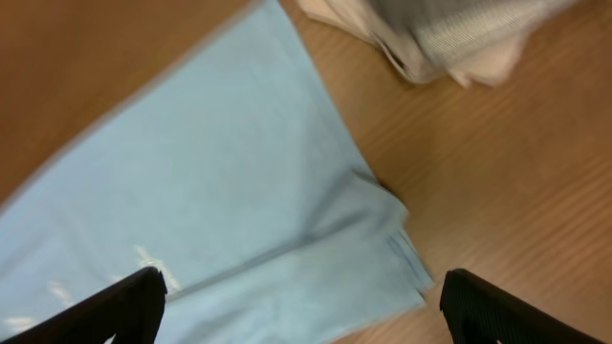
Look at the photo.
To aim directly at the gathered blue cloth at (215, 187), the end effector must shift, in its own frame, down.
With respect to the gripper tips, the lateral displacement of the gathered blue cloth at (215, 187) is 3.7 inches to the left.
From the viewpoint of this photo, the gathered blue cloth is 12.9 inches away.
